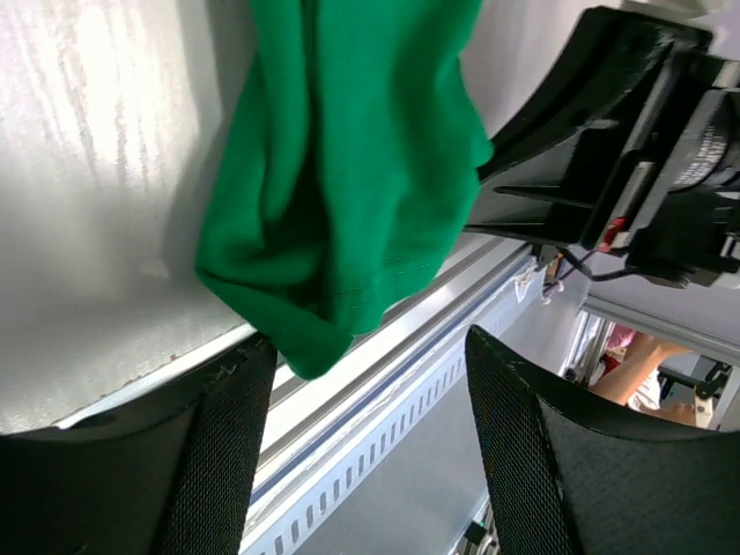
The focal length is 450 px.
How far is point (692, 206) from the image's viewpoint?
397 mm

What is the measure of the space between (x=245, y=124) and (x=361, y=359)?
14.0cm

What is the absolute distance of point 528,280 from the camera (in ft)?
1.452

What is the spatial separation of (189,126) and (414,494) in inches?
14.02

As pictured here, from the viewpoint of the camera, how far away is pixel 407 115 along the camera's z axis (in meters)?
0.169

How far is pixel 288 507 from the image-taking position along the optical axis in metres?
0.219

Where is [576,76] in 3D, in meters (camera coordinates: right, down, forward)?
(0.081, -0.078, 0.181)

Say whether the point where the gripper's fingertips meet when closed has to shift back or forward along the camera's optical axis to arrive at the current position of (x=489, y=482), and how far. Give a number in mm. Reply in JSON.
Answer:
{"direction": "back", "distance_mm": 28}

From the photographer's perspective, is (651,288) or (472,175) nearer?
(472,175)

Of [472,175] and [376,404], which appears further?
[376,404]

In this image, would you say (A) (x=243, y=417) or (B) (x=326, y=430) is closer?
(A) (x=243, y=417)

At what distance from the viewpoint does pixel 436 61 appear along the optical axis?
170 mm

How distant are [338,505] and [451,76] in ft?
0.777

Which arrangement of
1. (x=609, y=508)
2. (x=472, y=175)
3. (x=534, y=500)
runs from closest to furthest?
(x=609, y=508)
(x=534, y=500)
(x=472, y=175)

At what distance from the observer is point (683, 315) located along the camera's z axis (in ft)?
2.439

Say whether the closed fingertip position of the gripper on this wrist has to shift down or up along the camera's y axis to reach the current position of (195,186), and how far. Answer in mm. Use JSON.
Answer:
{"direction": "up", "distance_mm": 42}

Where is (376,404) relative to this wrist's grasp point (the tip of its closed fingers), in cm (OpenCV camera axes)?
(0.4, 5.8, 11.1)

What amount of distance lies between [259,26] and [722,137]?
0.195 metres

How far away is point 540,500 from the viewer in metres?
0.084

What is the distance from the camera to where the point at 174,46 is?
0.361 ft

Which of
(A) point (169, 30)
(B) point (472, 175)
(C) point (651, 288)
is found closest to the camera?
(A) point (169, 30)

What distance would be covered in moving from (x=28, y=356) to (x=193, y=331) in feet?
0.147

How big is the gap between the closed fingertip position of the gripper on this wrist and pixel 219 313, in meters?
0.049

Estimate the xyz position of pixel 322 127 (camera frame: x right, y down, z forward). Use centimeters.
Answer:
(-1.4, -4.1, 12.9)

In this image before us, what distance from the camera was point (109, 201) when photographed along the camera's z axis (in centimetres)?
11.1

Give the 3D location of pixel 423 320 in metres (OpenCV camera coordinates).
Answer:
(0.032, 0.030, 0.281)
